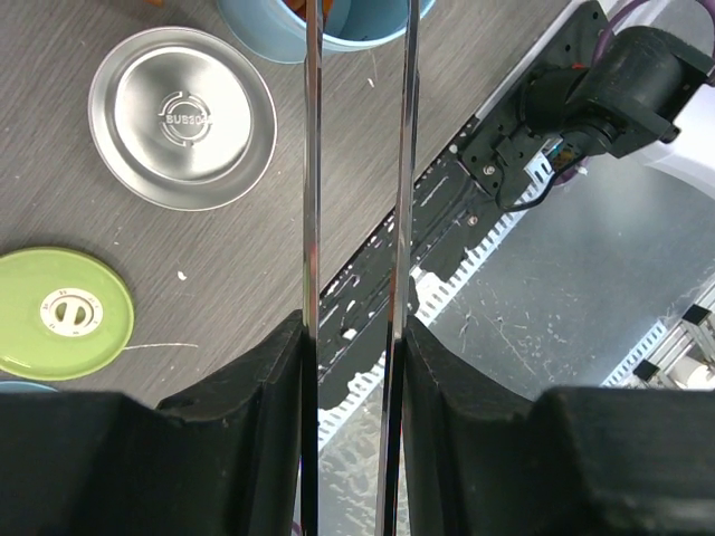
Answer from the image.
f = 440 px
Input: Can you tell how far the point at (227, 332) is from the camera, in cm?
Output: roughly 41cm
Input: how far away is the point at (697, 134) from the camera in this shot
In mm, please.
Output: roughly 310mm
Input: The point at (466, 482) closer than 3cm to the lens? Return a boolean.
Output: false
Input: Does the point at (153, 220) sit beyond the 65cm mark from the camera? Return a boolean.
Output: false
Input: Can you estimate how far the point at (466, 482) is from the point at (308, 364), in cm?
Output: roughly 7cm
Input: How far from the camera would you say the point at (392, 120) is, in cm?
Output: roughly 40cm
